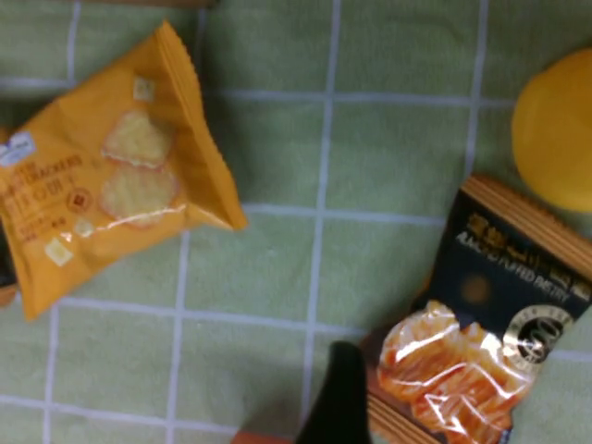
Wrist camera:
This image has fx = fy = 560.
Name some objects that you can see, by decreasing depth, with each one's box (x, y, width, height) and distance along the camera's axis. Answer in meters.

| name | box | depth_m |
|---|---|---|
| orange cracker packet | [0, 22, 247, 298] | 0.181 |
| black pastry snack packet | [363, 176, 229, 268] | 0.167 |
| yellow round object | [512, 50, 80, 162] | 0.164 |

